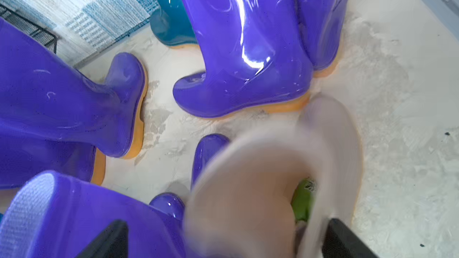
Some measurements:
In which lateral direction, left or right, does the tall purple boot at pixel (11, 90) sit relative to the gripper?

left

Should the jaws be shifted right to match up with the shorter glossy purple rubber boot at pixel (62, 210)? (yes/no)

No.

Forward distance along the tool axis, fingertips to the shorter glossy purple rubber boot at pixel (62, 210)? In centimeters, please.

3.0

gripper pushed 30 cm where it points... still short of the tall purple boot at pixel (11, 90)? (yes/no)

No.

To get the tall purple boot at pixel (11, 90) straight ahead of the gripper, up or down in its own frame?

down

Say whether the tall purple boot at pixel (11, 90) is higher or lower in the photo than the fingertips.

Higher.

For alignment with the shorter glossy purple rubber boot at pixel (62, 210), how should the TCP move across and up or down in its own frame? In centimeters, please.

9.0 left, 2.3 down

